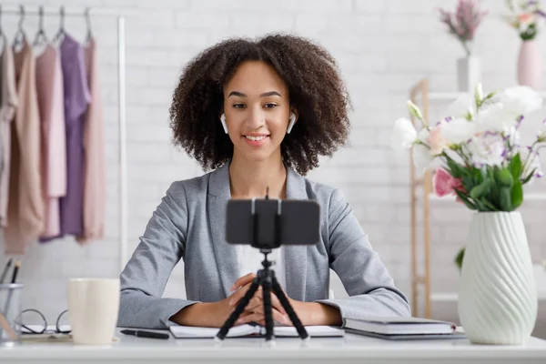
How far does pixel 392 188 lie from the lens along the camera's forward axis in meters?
3.74

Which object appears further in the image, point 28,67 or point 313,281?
point 28,67

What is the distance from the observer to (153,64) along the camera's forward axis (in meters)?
3.69

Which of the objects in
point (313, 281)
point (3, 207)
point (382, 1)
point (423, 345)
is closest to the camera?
point (423, 345)

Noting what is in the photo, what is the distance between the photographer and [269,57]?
6.54 ft

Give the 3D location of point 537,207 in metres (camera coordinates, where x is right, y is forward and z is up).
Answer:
(1.20, 3.75, -0.11)

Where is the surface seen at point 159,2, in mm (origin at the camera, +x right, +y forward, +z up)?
(-508, 3693, 806)

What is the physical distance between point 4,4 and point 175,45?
75 centimetres

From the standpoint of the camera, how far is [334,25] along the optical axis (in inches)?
148

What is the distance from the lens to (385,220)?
12.2 ft

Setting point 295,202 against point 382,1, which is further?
point 382,1

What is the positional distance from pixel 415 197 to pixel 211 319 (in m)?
2.26

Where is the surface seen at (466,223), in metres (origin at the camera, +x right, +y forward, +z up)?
(0.88, 3.76, -0.19)

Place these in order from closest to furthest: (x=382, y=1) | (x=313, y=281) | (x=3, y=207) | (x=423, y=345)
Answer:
(x=423, y=345) → (x=313, y=281) → (x=3, y=207) → (x=382, y=1)

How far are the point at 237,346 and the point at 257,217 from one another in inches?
7.4

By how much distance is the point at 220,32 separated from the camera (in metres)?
3.71

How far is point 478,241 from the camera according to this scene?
1236 millimetres

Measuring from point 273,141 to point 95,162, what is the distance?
1496 millimetres

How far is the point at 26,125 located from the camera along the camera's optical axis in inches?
128

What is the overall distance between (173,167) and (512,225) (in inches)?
101

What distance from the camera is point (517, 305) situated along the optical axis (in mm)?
1200

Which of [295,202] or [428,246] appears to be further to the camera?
[428,246]

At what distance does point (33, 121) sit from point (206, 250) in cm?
156
